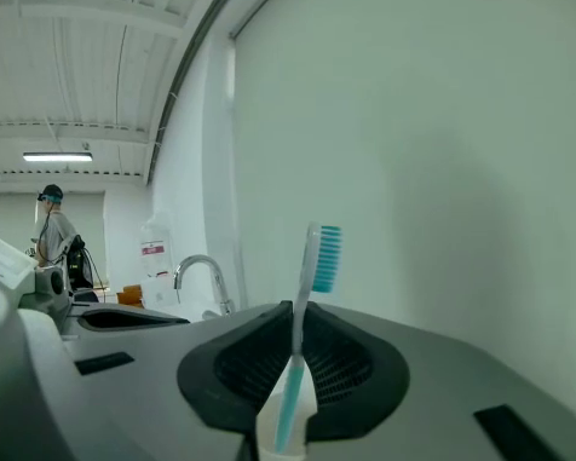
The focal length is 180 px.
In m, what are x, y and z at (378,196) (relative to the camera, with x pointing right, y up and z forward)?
(0.212, 0.077, 0.396)

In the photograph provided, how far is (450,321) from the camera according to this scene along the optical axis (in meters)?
0.286

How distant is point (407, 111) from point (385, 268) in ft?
1.210

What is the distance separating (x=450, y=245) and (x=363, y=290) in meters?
0.229

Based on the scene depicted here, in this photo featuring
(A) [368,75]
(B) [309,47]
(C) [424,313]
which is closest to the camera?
(C) [424,313]

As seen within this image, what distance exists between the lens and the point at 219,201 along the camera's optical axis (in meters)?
0.821

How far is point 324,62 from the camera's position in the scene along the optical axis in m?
0.454

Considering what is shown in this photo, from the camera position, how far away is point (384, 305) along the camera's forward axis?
1.297 feet

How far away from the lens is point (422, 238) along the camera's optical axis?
33.1cm

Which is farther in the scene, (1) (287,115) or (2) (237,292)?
(2) (237,292)

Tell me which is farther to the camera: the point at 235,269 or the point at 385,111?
the point at 235,269

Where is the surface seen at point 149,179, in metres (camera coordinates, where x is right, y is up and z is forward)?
(-3.147, 1.081, 3.493)

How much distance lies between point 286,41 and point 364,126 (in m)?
0.627

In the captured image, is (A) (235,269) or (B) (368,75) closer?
(B) (368,75)

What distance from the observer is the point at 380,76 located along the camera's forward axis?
0.344 metres

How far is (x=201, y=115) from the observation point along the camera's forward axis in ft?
2.610

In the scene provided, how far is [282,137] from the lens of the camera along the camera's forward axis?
0.613m

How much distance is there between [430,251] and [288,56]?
85.8cm

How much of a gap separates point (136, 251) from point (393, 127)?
482.3 centimetres

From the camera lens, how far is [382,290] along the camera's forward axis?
0.397m

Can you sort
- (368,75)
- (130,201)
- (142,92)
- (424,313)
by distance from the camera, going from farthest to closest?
(130,201) > (142,92) > (368,75) > (424,313)

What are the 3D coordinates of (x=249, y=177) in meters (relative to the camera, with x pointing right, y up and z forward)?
(-0.169, 0.232, 0.773)

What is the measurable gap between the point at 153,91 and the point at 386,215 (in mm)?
2652
